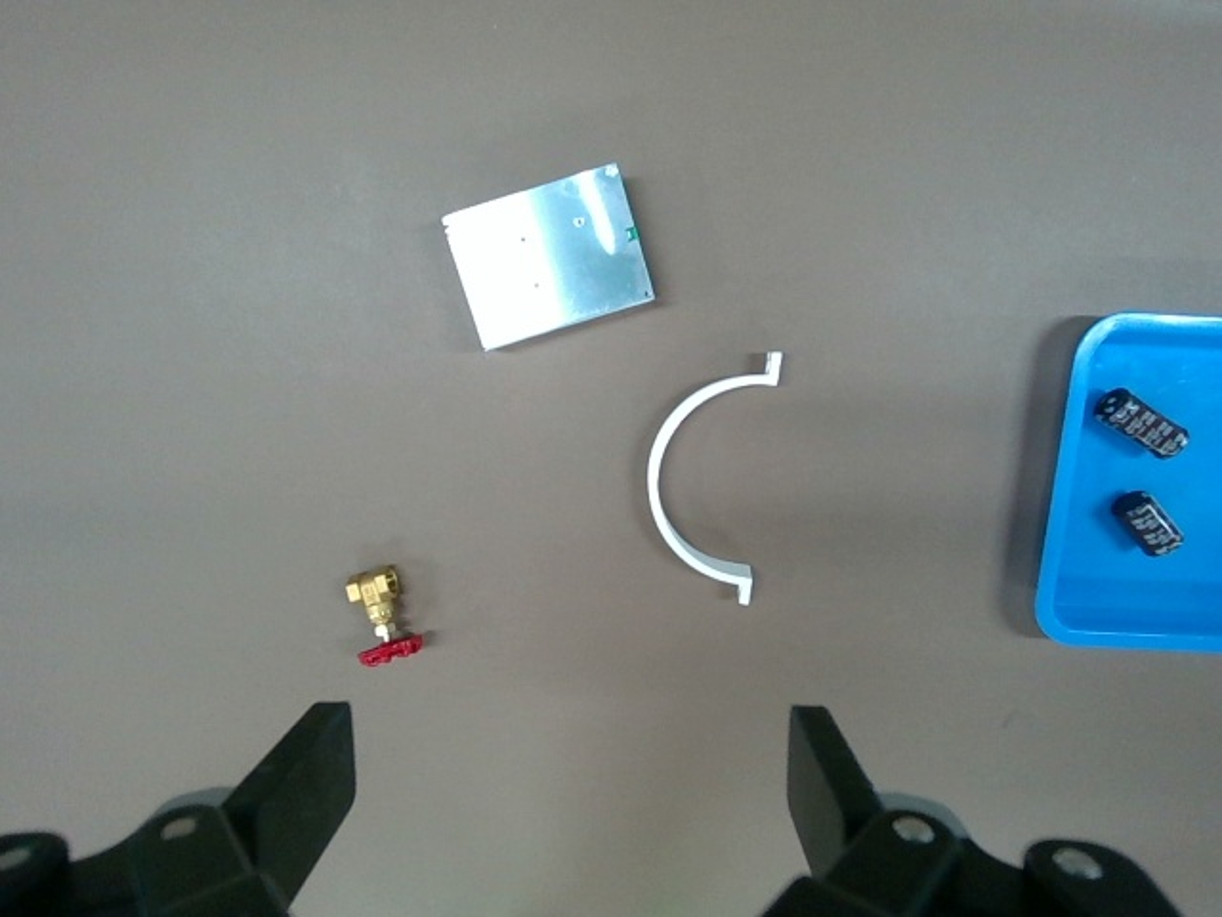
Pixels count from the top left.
- If the electrolytic capacitor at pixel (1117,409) were spun around to face directly toward the curved white plastic clip, which side of the picture would it be facing, right or left?
(A) left
(B) right
- (A) left
- If I push the electrolytic capacitor from its right side, will it move away from the centre or toward the centre of the photo?
(A) toward the centre
(B) away from the centre
- (A) toward the centre
- In pixel coordinates where y counts downward from the top row, which of the electrolytic capacitor or the curved white plastic clip has the larger y value?
(A) the curved white plastic clip
(B) the electrolytic capacitor
- (A) the curved white plastic clip
